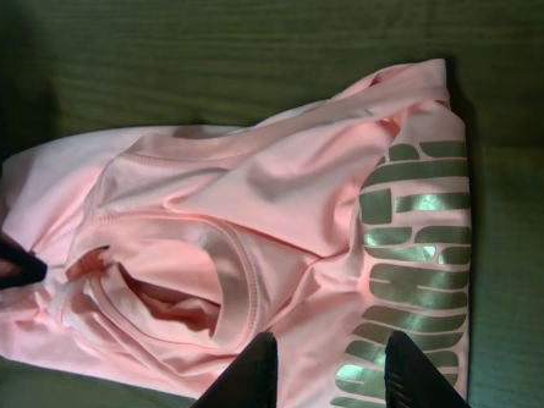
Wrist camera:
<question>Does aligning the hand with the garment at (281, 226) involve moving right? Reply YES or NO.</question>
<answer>NO</answer>
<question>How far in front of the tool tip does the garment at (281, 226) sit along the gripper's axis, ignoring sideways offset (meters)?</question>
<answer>0.128</answer>
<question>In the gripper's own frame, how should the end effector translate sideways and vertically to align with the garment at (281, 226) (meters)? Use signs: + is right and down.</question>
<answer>[-0.028, 0.025]</answer>
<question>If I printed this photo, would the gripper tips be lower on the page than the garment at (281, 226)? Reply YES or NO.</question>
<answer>YES</answer>
